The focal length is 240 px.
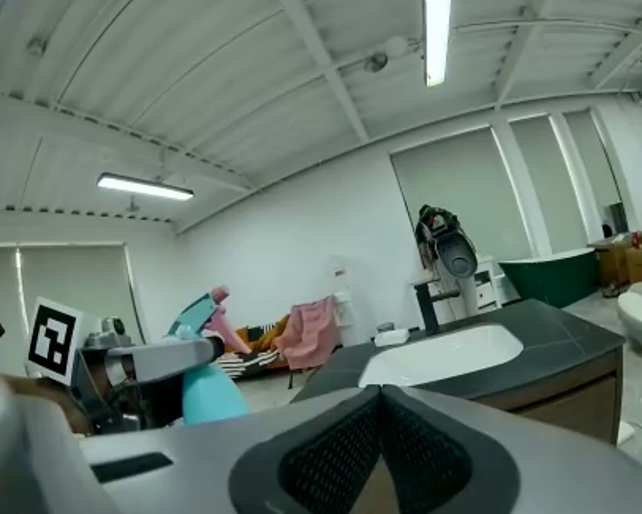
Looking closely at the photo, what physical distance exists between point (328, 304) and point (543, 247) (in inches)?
117.88

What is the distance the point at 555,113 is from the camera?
7.066ft

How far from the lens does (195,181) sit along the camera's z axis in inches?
136.21

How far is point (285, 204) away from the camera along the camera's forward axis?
3710mm

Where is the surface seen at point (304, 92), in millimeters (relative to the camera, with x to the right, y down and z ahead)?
(-235, -1676, 2236)

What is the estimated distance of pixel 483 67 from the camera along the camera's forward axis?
1955 millimetres

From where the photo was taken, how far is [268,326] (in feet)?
12.360

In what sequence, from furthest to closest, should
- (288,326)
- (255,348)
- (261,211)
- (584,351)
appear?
(261,211) → (255,348) → (288,326) → (584,351)

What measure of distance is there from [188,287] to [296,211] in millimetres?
2667

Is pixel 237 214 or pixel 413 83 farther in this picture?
pixel 237 214

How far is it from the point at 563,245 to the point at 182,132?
4.911 metres

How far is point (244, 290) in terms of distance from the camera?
397.0cm

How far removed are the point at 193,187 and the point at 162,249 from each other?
145.6cm

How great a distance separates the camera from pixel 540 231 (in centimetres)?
230.8

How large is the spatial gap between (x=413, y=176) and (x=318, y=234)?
160.3 centimetres

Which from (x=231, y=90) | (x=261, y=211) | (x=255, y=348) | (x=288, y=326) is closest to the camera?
(x=231, y=90)

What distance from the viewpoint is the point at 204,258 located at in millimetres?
4350

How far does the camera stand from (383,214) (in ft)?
10.360

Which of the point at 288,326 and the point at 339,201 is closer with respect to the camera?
the point at 288,326

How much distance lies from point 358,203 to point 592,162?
3709 millimetres

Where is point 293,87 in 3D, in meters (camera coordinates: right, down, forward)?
(-0.339, -1.658, 2.143)

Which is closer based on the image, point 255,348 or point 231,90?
point 231,90

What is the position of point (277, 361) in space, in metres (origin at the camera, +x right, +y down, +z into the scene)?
(-0.608, 1.357, 3.041)
